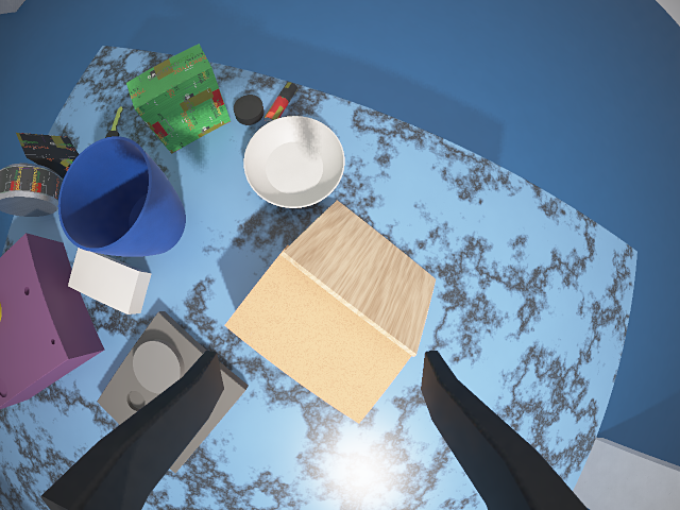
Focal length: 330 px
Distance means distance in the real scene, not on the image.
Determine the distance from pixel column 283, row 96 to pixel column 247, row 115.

About 4 cm

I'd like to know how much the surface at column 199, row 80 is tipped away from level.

About 89°

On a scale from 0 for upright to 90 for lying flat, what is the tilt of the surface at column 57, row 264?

About 0°

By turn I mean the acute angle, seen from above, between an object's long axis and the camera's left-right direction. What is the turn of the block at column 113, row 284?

About 16°

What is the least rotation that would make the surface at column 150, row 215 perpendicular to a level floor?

About 1°

